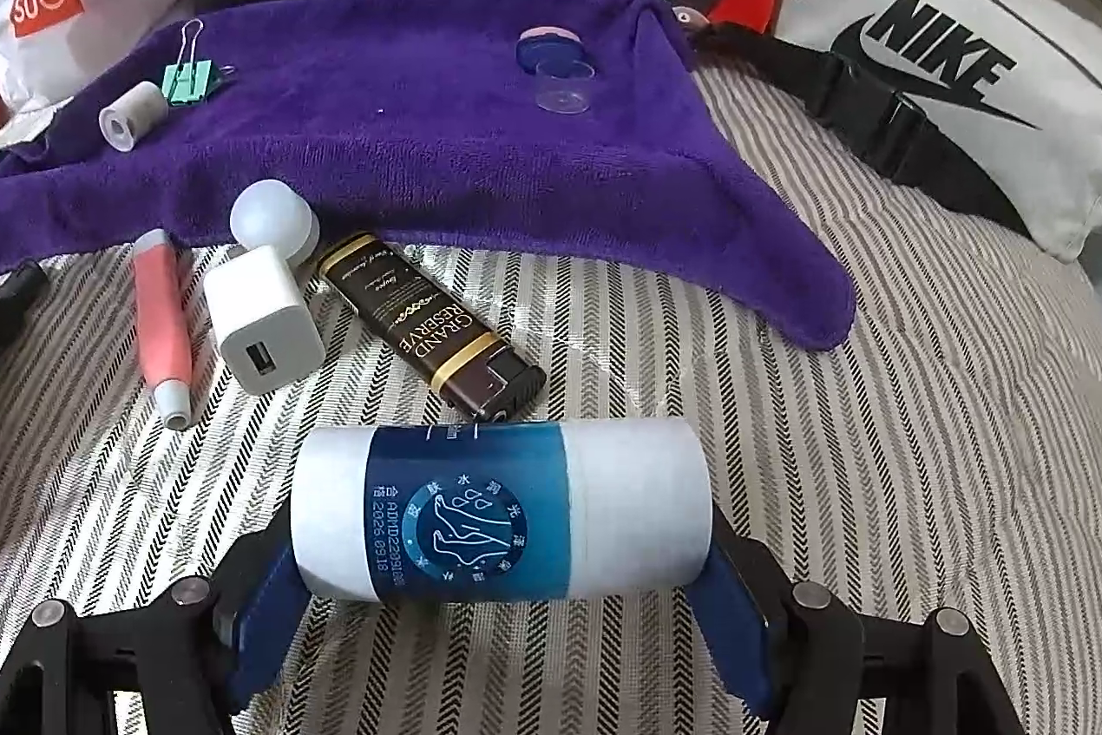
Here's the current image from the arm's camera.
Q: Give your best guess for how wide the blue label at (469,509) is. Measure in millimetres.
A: 34
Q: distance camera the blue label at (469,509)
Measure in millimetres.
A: 85
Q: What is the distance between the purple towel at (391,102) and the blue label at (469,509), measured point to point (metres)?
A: 0.211
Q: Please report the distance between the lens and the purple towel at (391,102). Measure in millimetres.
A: 233
